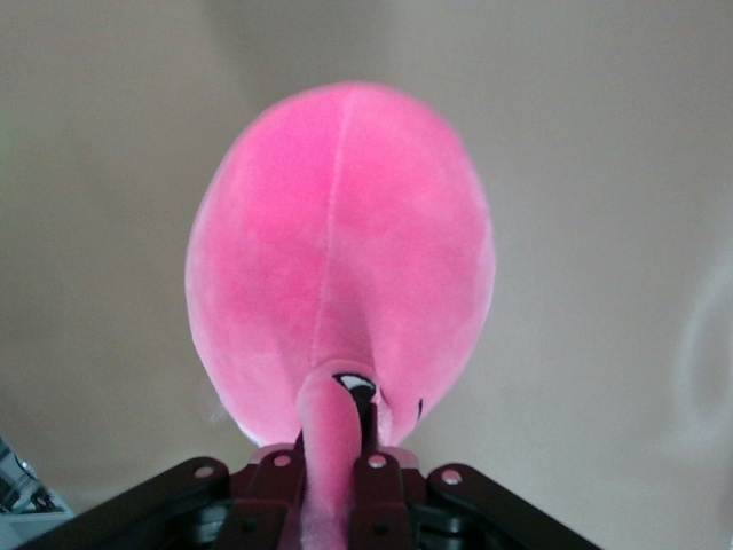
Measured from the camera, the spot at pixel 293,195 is 17 centimetres away.
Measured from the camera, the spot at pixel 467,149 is 45 centimetres away.
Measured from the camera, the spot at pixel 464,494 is 10 centimetres away.
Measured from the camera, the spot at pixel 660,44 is 39 centimetres away.
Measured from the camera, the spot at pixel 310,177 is 18 centimetres away.
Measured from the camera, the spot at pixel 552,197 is 47 centimetres away.
